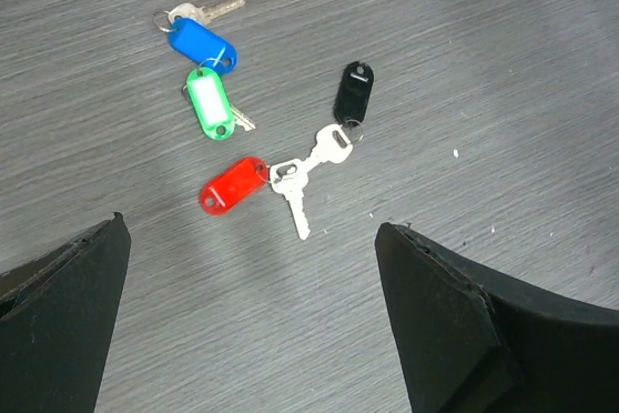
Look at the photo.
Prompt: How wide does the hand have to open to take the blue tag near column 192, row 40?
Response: 2.2 cm.

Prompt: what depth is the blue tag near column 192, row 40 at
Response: 28.0 cm.

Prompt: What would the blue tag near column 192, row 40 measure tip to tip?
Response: 4.7 cm.

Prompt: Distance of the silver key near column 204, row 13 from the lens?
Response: 28.9 cm.

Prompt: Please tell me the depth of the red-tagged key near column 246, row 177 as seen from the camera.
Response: 27.8 cm.

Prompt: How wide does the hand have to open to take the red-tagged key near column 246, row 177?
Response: 2.1 cm.

